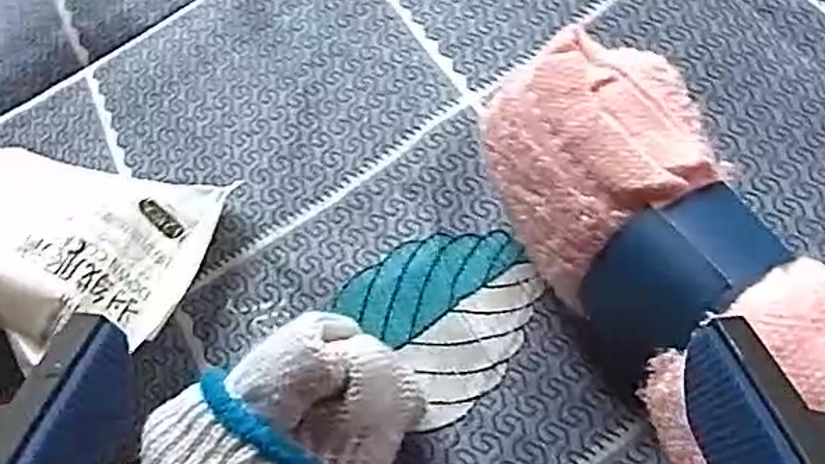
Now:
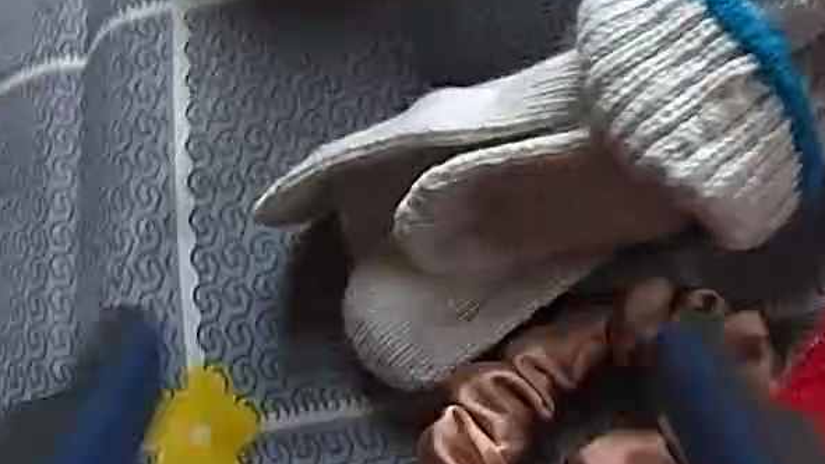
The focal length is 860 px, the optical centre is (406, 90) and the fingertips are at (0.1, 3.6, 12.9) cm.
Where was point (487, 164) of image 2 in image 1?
out of view
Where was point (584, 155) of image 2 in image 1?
out of view
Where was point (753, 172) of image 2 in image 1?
out of view
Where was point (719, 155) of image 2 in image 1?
out of view
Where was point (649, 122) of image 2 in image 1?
out of view
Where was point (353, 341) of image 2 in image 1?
out of view
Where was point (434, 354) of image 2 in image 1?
out of view
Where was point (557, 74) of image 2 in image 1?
out of view
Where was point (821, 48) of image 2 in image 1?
[310, 421]
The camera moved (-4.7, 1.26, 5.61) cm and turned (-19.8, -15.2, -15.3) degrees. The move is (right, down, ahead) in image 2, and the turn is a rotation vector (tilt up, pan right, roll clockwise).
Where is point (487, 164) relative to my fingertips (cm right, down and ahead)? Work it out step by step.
Same point in image 1: out of view, so can't triangulate
Depth ≈ 14.1 cm
Right of the camera = (x - centre x) · depth / focal length = (487 - 406) · 14.1 / 860 = 1.3 cm
Down from the camera = (y - centre y) · depth / focal length = (164 - 90) · 14.1 / 860 = 1.2 cm
From the fingertips = (right, down, depth) - fingertips = (1.3, 1.2, 14.1) - (0.1, 3.6, 12.9) = (1.2, -2.4, 1.2) cm
Between the fingers? no
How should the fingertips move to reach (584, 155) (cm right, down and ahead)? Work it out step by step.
Same point in image 1: out of view, so can't triangulate
Depth ≈ 13.5 cm
Right of the camera = (x - centre x) · depth / focal length = (584 - 406) · 13.5 / 860 = 2.8 cm
Down from the camera = (y - centre y) · depth / focal length = (155 - 90) · 13.5 / 860 = 1.0 cm
From the fingertips = (right, down, depth) - fingertips = (2.8, 1.0, 13.5) - (0.1, 3.6, 12.9) = (2.7, -2.6, 0.6) cm
Between the fingers? no
